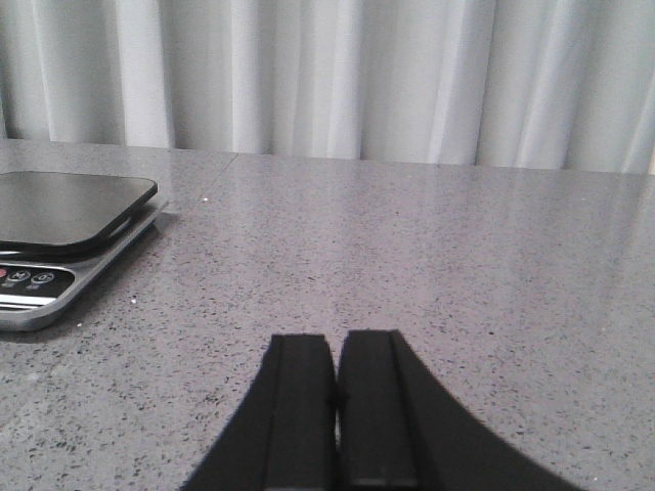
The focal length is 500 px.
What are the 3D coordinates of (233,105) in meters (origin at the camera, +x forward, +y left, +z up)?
(0.683, 0.122, 0.173)

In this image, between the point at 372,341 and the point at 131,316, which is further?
the point at 131,316

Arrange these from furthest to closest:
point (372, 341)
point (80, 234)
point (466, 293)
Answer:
1. point (466, 293)
2. point (80, 234)
3. point (372, 341)

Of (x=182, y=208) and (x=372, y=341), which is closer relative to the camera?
(x=372, y=341)

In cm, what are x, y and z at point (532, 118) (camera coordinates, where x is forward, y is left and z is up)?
(68.1, -28.0, 15.5)

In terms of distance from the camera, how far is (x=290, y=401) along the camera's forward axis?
0.268 ft

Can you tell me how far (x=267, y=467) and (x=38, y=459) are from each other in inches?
7.28

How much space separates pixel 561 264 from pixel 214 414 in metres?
0.304

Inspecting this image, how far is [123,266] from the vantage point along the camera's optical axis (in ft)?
1.206

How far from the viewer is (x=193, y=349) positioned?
279mm

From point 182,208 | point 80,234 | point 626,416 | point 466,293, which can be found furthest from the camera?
point 182,208

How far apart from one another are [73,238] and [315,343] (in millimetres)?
276

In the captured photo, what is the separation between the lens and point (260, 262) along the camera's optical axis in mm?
385

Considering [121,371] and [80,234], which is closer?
[121,371]

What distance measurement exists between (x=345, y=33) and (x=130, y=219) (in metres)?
0.394

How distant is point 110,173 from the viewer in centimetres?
58.5

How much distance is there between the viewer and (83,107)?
707 millimetres

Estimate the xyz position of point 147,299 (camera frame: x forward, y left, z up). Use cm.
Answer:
(32.7, 11.4, -4.2)

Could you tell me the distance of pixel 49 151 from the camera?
0.659m

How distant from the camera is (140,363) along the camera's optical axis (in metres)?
0.266

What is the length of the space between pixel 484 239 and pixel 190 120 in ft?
1.498

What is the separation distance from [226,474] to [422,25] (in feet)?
2.218

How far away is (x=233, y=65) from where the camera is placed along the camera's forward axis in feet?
2.176
